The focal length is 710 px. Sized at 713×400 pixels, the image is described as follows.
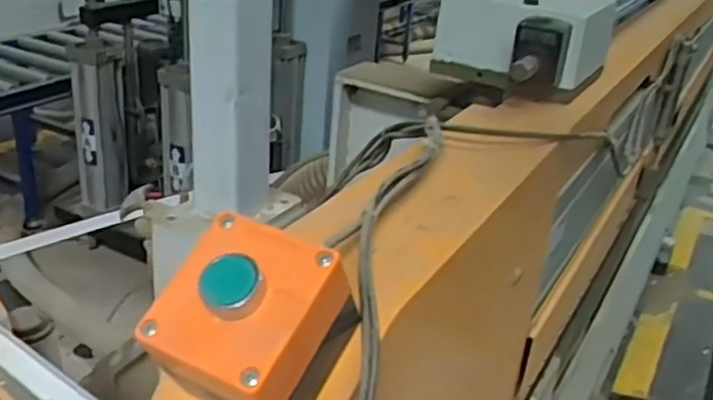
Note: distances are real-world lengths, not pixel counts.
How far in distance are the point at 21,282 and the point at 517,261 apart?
90.21 inches

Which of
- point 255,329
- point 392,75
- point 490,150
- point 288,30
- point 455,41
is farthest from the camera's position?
point 288,30

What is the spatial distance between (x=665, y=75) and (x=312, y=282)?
3.147 ft

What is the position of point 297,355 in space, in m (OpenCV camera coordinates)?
(-0.027, 0.070, 0.322)

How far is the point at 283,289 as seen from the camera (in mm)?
322

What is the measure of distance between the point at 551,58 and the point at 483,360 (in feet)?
1.113

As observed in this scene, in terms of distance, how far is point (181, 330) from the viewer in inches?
12.58

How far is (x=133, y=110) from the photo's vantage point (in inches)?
105.25

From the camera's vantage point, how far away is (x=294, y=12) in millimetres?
2644

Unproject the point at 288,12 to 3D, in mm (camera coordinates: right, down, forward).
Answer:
(-254, -699, 2644)

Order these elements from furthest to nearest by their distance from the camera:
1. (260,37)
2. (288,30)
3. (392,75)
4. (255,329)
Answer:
(288,30) > (392,75) > (260,37) > (255,329)

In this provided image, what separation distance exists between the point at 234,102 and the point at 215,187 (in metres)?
0.098

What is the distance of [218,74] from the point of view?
0.686 metres

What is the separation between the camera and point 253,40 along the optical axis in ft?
2.227

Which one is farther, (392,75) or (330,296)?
(392,75)

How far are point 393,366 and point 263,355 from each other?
56.0 centimetres

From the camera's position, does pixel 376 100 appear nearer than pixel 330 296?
No

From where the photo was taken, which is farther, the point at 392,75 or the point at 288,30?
the point at 288,30

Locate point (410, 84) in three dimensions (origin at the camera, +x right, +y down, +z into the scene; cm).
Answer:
(6.4, -13.8, 84.8)

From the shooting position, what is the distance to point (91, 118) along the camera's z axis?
2509 mm

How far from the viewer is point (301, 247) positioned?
13.30 inches

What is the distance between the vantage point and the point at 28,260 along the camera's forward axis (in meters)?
2.624

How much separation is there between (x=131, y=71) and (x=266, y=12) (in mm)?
2102
